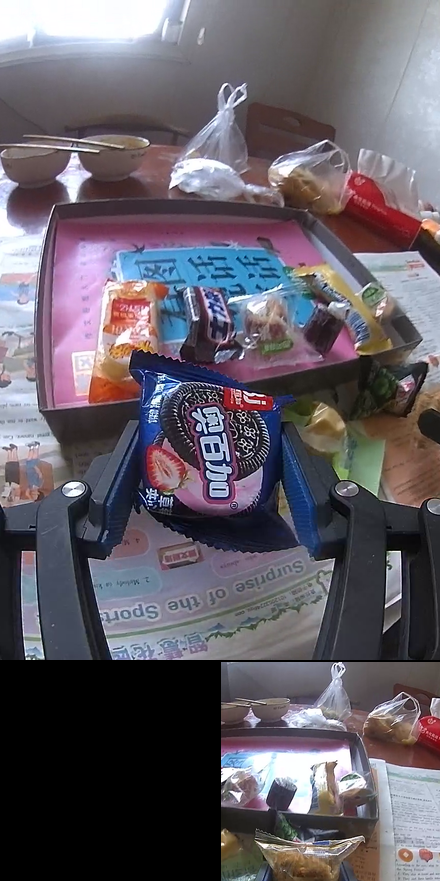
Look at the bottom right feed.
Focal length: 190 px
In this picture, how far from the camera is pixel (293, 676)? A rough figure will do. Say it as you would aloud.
One hundred twenty-four centimetres
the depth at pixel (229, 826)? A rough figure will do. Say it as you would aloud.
Eighteen centimetres
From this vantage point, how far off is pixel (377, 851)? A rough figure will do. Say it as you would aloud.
Eighteen centimetres
